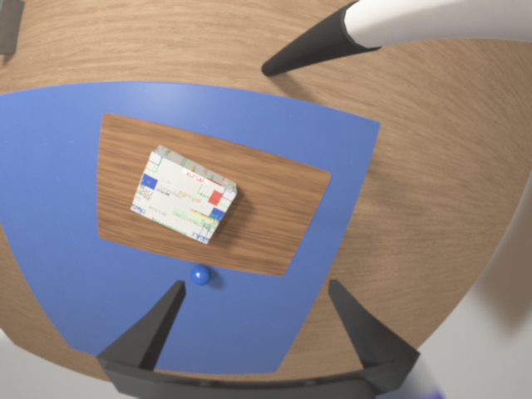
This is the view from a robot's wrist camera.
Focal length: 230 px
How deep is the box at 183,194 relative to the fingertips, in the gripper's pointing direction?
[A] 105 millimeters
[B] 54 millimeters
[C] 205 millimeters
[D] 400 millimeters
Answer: [C]
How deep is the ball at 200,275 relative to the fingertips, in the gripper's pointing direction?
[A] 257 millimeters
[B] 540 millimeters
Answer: [A]
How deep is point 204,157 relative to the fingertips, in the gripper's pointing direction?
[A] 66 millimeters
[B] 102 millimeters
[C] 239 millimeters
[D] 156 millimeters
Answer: [C]
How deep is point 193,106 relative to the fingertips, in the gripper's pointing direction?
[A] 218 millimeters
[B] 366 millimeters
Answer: [A]
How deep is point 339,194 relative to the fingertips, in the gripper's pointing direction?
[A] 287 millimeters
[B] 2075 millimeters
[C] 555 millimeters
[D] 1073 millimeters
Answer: [A]
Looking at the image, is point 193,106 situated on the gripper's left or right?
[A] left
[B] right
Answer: [A]
